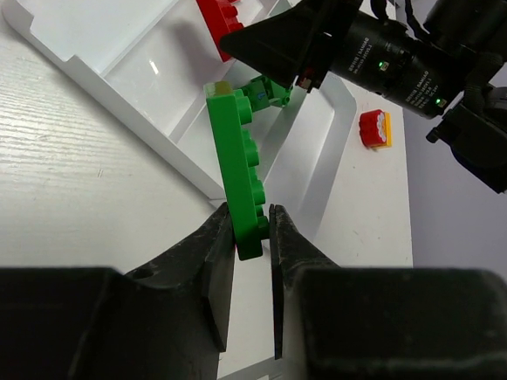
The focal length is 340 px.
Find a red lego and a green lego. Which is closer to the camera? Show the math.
Red lego: pixel (218, 12), depth ~ 32.5 cm
Green lego: pixel (230, 113), depth ~ 11.7 cm
Comparison: 11.7 < 32.5
Answer: green lego
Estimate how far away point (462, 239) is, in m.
0.719
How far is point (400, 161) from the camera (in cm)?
73.1
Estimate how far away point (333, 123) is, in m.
0.541
